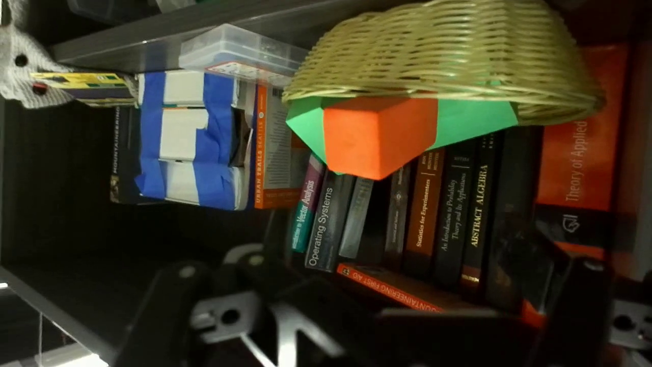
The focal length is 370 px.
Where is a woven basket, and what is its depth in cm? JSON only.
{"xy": [487, 50], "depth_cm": 20.2}
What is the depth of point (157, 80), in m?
0.522
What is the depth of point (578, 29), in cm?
27.0
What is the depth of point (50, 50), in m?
0.523
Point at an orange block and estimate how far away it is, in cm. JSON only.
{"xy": [379, 128], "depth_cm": 18.7}
